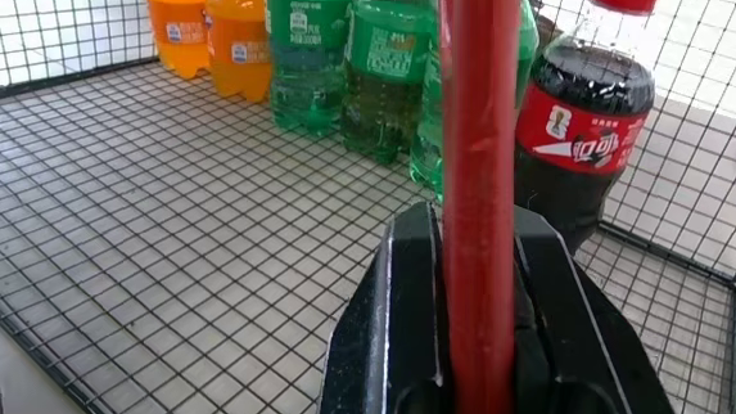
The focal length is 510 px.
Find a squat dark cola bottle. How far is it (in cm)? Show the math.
Pixel: (588, 94)
Edges: (531, 74), (642, 125)
Size in the image = sqrt((642 - 531)^2 + (125 - 74)^2) = 122 px
Real size ≈ 5.8 cm
Distance from the camera = focal length * real size / size in the image = 510 * 5.8 / 122 = 24.2 cm
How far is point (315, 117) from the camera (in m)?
0.36
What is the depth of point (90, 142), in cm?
32.9
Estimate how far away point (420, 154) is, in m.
0.33
